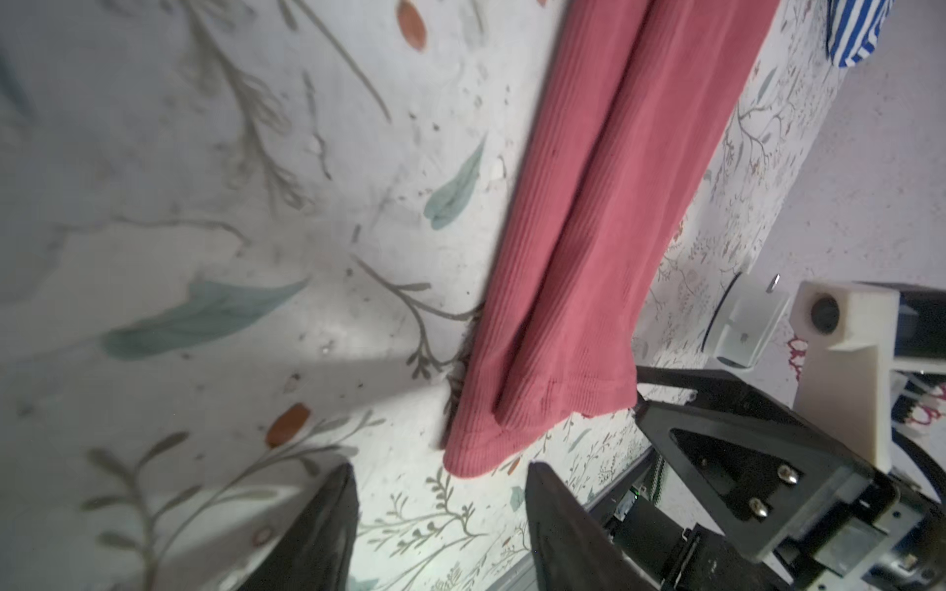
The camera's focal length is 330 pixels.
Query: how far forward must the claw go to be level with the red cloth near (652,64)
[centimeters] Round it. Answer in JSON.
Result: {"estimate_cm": 6}
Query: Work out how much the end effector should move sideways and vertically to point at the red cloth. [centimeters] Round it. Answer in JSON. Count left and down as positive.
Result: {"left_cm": -6, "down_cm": -10}
